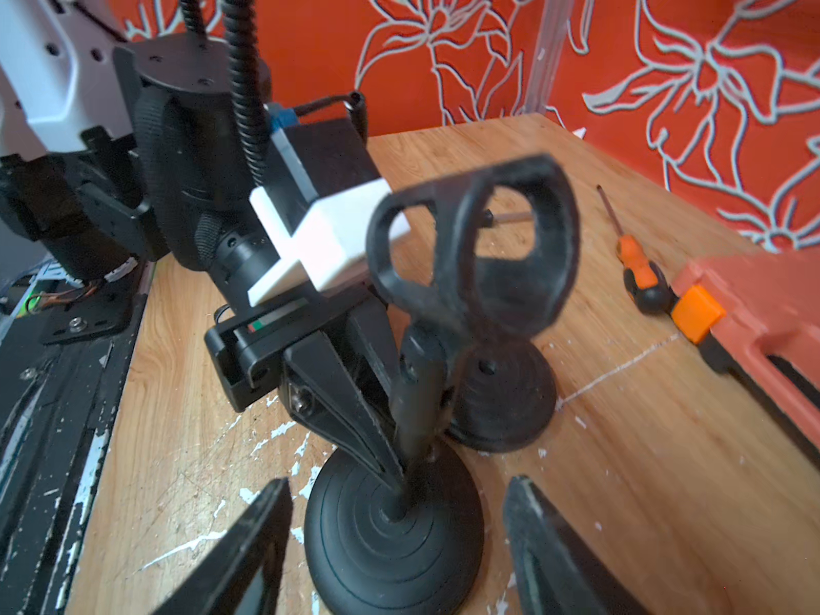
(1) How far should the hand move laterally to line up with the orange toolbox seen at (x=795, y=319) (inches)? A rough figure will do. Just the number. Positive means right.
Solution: 12
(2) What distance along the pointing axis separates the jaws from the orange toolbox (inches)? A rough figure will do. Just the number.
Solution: 7
